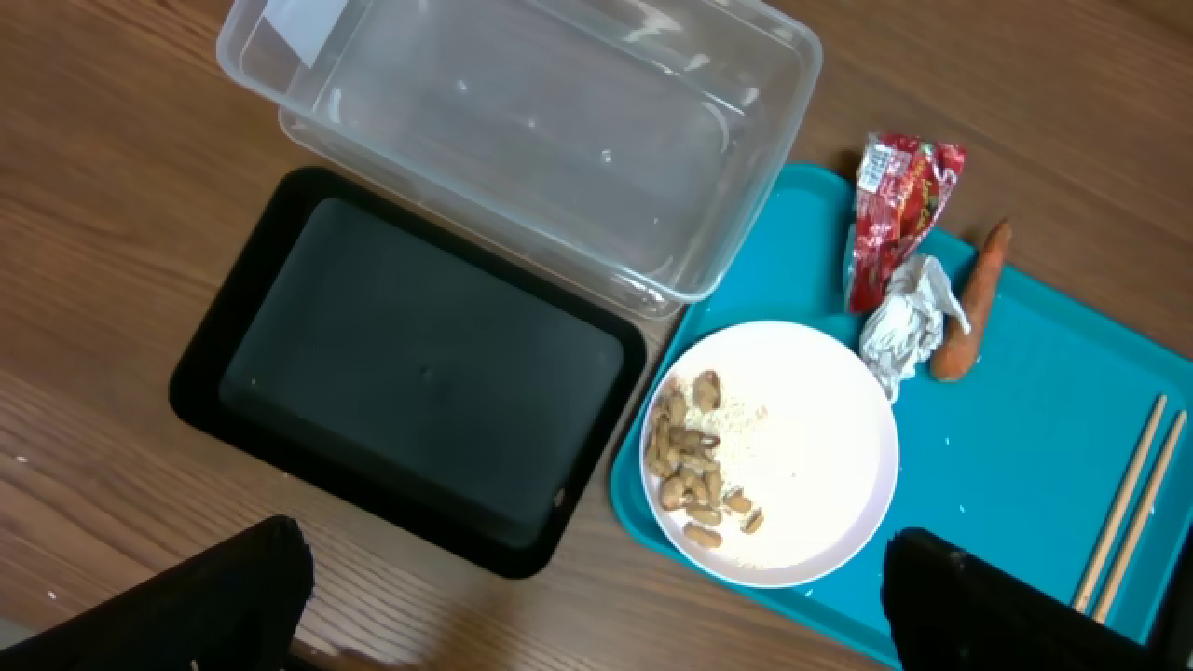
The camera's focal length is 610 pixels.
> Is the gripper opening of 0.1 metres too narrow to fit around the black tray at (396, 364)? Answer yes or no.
yes
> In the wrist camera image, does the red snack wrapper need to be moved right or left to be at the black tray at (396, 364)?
left
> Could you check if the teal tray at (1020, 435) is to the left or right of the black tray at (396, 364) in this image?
right
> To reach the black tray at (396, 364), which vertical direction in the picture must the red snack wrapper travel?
down
